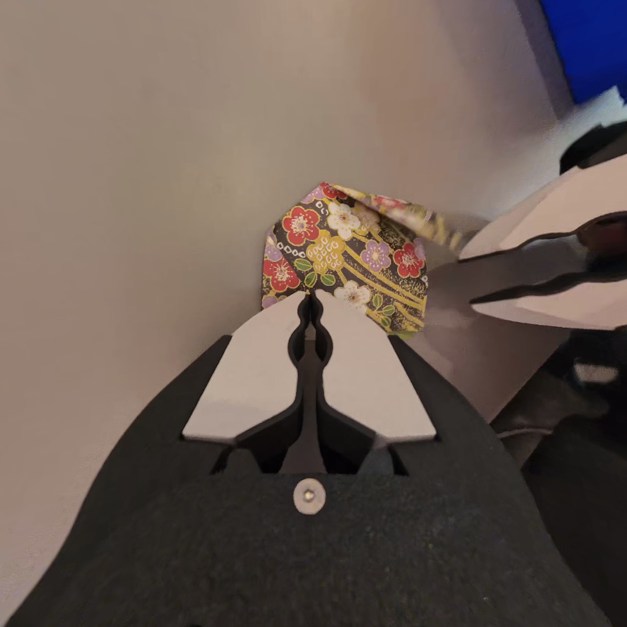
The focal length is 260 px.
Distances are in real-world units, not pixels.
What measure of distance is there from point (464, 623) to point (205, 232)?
14.6 centimetres

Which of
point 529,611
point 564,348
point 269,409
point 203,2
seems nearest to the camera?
point 529,611

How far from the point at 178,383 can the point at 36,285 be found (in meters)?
0.087

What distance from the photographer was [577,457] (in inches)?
7.52

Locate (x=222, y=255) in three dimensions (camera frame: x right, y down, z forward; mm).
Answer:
(-46, -29, 134)

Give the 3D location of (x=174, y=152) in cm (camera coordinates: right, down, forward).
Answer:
(-6.7, -7.7, 12.6)

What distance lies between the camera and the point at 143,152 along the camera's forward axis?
0.400ft

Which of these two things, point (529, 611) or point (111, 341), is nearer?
point (529, 611)

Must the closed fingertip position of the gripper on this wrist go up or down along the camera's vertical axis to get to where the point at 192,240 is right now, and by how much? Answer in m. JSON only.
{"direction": "up", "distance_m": 0.026}

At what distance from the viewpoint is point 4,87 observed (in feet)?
0.345

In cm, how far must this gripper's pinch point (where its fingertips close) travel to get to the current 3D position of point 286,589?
11.6

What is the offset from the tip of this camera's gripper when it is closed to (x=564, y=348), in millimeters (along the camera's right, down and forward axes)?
(223, 41, 90)

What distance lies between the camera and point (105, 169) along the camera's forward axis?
117 millimetres

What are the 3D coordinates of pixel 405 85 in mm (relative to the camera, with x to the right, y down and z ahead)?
(61, -150, 173)

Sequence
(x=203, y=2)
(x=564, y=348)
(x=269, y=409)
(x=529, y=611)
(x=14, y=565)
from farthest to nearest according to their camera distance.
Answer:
(x=564, y=348), (x=203, y=2), (x=14, y=565), (x=269, y=409), (x=529, y=611)

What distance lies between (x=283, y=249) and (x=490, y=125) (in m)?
0.193

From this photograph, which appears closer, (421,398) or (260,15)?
(421,398)

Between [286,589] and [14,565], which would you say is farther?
[14,565]

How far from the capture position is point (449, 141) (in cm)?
18.5

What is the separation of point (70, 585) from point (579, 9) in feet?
1.319

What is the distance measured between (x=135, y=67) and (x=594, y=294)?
23.1cm

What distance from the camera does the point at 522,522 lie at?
0.049m

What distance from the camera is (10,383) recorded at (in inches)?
4.13

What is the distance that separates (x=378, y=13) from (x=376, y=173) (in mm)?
102

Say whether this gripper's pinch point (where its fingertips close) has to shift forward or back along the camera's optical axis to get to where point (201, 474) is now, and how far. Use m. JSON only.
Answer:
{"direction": "back", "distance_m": 0.087}

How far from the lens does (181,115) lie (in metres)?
0.127

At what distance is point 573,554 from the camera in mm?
154
